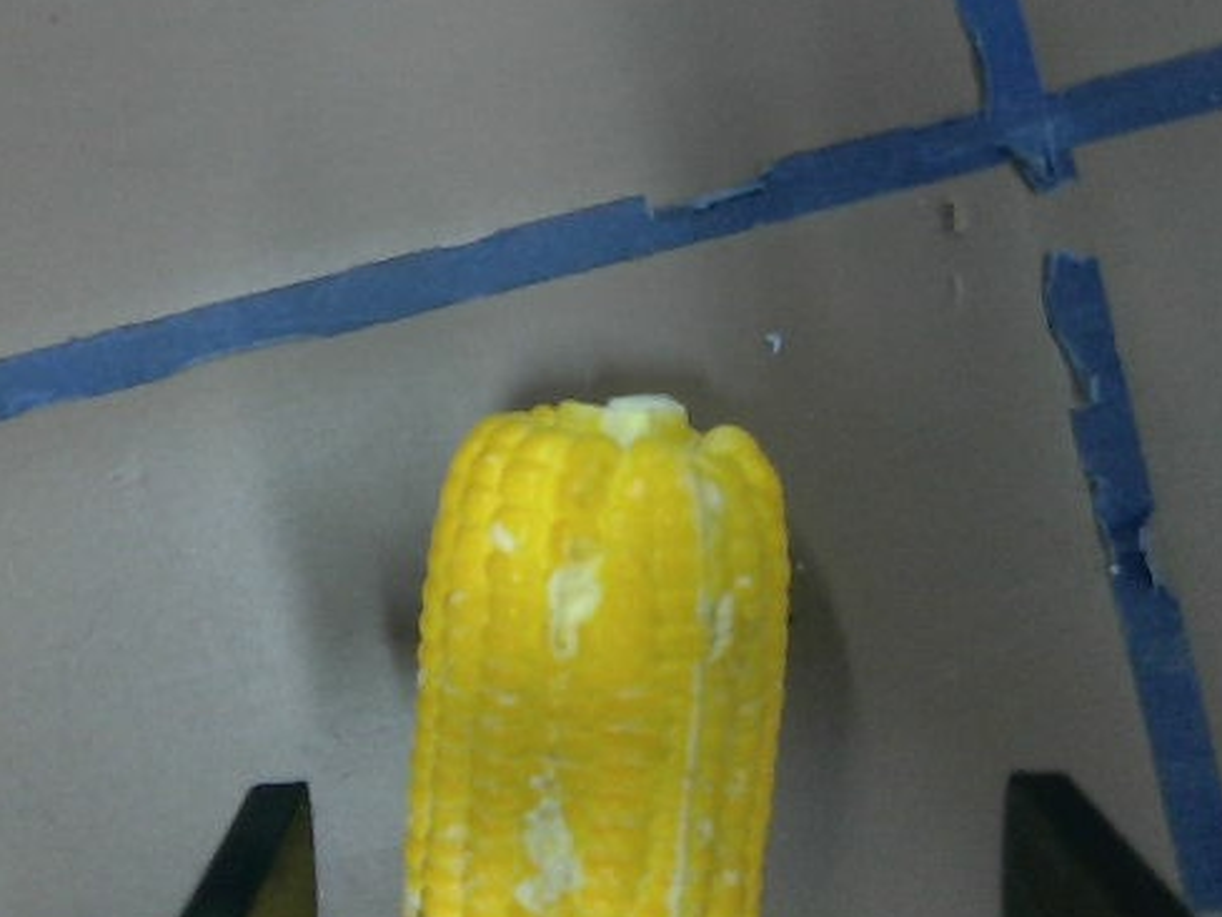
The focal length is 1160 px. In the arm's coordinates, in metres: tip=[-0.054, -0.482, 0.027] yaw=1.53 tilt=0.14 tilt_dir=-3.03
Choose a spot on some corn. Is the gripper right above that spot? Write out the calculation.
Corn: pixel (607, 587)
Spot straight below the gripper: (650, 809)
Error right in the image: about -0.005 m
Error up in the image: about 0.033 m
Image right, in the arm's axes = (cos(yaw), sin(yaw)) = (cos(1.53), sin(1.53)) = (0.041, 0.999)
Image up, in the arm's axes = (-sin(yaw), cos(yaw)) = (-0.999, 0.041)
Move = error right * image right + error up * image up = -0.005 * (0.041, 0.999) + 0.033 * (-0.999, 0.041) = (-0.033, -0.004) m
Target = tip + move = (-0.054, -0.482) + (-0.033, -0.004) = (-0.087, -0.486) m
Distance to move = sqrt((-0.033)^2 + (-0.004)^2) = 0.033 m
Lined up (within 0.02 m)? 0.033 >= 0.02, so no
